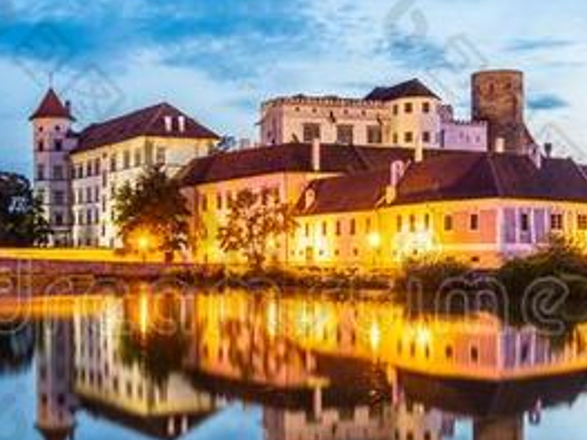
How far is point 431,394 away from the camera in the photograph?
47.6 feet

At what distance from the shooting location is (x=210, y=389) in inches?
604

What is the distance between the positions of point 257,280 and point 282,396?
3787cm

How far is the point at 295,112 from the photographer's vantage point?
255 ft

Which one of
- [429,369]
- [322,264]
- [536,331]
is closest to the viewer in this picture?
[429,369]

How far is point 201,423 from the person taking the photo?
41.3ft

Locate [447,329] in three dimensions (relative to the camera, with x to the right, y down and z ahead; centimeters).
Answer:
(360, 256, 2514)

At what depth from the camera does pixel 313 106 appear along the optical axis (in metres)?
78.3

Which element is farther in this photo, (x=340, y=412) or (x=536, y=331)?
(x=536, y=331)

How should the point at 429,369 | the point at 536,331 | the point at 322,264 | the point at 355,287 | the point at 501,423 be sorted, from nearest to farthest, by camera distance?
the point at 501,423, the point at 429,369, the point at 536,331, the point at 355,287, the point at 322,264

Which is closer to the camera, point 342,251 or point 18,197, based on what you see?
point 342,251

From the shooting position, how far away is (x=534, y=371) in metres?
17.3

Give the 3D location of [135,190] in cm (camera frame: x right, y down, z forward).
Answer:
(-987, -180, 6683)

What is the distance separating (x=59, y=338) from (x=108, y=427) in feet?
39.7

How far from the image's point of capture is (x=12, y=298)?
43.9 meters

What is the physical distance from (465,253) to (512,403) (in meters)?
33.5

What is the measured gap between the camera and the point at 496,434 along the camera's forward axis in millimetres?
11805

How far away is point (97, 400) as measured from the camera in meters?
14.5

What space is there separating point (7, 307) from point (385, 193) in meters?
22.5

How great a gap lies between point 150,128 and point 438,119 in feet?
68.6

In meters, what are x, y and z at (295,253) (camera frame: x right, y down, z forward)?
(0.12, 1.89, 60.28)

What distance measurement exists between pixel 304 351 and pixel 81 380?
503 cm

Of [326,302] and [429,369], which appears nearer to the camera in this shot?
[429,369]
